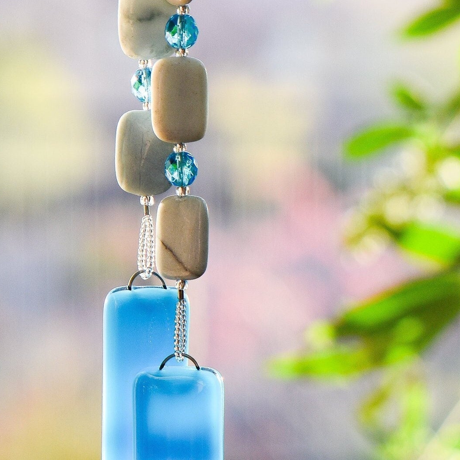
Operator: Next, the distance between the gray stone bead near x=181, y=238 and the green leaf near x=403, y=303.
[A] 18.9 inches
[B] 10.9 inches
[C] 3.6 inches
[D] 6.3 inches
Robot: [D] 6.3 inches
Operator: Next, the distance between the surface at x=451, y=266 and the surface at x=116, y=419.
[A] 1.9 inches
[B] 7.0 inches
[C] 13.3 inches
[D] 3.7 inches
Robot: [B] 7.0 inches
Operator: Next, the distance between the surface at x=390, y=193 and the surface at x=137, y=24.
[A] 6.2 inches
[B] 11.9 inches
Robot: [A] 6.2 inches
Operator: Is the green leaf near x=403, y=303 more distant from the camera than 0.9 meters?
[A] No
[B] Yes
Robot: [A] No
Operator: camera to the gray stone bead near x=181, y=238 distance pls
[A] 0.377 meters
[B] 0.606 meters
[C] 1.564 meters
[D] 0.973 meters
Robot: [A] 0.377 meters
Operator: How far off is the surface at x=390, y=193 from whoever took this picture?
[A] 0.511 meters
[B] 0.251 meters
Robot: [A] 0.511 meters
